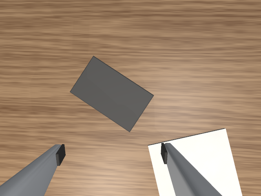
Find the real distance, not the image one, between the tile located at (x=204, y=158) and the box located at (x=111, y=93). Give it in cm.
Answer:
12.8
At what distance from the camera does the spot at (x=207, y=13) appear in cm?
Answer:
20.4
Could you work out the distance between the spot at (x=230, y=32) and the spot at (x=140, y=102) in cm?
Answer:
13.9
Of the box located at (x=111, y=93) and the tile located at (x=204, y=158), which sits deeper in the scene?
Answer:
tile
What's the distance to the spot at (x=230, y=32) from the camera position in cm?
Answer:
20.3
